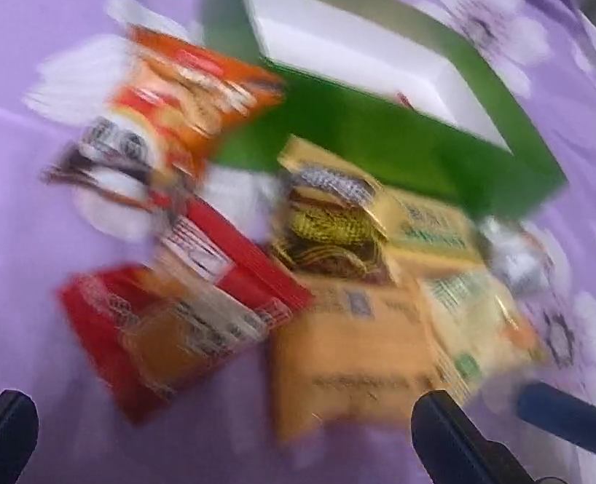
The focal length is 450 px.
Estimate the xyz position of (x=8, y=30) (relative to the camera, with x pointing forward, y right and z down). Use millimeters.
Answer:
(215, -174, -137)

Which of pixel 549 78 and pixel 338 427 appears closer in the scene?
pixel 338 427

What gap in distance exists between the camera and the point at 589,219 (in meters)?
0.50

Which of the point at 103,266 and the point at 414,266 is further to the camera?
the point at 414,266

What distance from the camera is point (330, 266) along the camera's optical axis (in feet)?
0.64

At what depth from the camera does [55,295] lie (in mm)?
152

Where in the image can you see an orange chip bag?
(187, 108)

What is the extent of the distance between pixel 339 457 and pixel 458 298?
0.338ft

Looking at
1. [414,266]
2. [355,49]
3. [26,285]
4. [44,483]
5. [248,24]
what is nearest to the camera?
[44,483]

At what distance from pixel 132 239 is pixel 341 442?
0.410 feet

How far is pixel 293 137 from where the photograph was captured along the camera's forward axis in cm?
22.8

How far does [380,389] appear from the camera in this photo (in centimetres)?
16.6

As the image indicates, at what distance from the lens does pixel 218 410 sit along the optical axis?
6.24 inches

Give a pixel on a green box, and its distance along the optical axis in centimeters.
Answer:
(384, 130), 23.6 centimeters

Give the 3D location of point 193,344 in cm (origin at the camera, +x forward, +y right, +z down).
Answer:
(15.0, -3.6, 3.6)

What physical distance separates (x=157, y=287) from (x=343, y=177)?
9.5 centimetres

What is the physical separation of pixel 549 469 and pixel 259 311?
223 millimetres

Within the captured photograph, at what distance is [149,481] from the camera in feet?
0.43

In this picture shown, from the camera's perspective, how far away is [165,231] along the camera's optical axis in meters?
0.18

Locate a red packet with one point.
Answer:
(180, 327)
